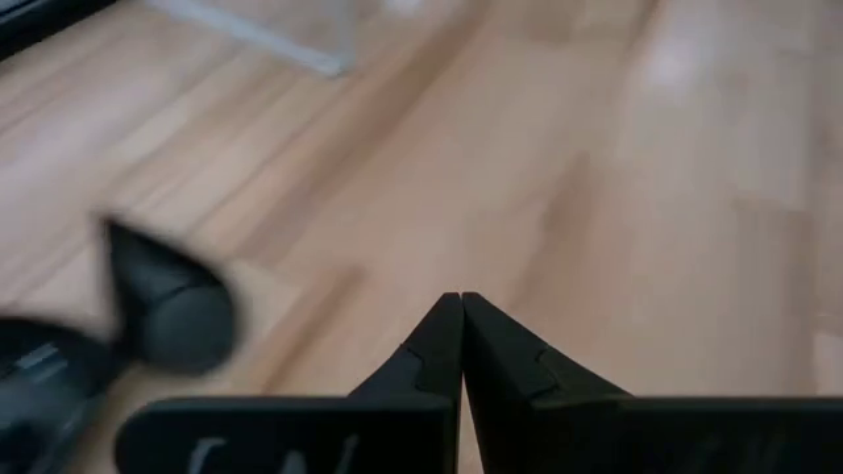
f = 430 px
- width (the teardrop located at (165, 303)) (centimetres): 6.0
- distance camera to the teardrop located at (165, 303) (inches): 7.6
